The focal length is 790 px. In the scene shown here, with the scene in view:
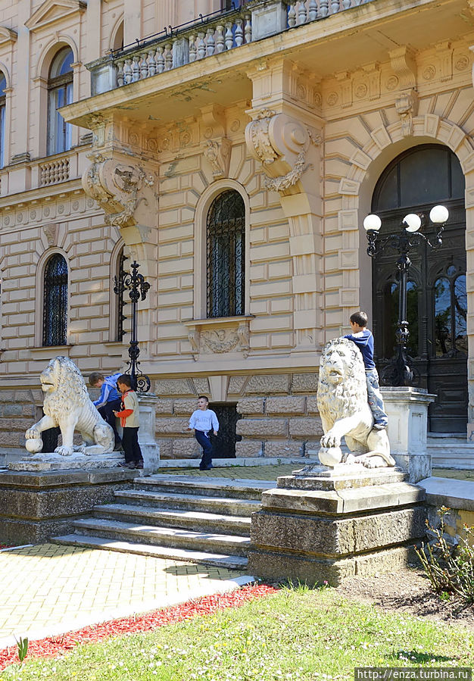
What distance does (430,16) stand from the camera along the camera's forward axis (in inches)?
547

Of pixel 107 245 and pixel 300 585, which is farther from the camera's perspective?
pixel 107 245

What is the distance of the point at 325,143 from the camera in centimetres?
1678

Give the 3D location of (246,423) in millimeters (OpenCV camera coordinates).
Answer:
(204, 1776, 17062)

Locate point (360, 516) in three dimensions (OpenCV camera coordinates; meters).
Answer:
(1.22, 1.73, 7.81)

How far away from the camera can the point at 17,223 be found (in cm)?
2409

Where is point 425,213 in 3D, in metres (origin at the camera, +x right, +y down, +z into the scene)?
(3.78, -2.56, 15.95)

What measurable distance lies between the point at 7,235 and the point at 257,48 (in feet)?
38.8

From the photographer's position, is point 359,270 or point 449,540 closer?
point 449,540

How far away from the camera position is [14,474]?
36.2 feet

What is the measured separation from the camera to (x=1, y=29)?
25500mm

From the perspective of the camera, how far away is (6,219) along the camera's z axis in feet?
80.3

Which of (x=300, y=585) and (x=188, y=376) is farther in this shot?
(x=188, y=376)

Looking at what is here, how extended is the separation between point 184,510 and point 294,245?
25.4 ft

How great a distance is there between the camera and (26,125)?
24297 millimetres

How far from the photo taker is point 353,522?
7645mm

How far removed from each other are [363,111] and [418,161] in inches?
60.3

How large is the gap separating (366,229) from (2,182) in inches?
593

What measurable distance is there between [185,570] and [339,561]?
6.25 feet

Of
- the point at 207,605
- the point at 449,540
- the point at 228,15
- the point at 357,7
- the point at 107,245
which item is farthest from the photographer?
the point at 107,245

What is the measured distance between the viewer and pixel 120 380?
12422mm

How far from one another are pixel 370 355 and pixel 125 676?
4.94 m

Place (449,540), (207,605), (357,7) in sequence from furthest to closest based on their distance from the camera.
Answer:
1. (357,7)
2. (449,540)
3. (207,605)
